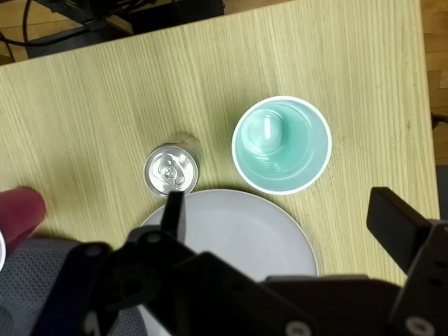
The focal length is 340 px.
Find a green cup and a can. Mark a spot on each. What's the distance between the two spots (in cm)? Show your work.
Green cup: at (281, 148), depth: about 43.0 cm
Can: at (171, 168), depth: about 33.4 cm
Gap in the image plane: about 12.9 cm
Depth gap = 43.0 - 33.4 = 9.6 cm
Straight-line distance = sqrt(gap in the image plane^2 + depth gap^2) = sqrt(12.9^2 + 9.6^2) = 16.1 cm
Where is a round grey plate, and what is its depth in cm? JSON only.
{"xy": [240, 227], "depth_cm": 45.7}
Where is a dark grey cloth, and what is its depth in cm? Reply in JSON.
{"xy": [16, 300], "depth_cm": 43.2}
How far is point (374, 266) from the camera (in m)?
0.47
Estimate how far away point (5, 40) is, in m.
1.12
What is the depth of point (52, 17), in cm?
113.2
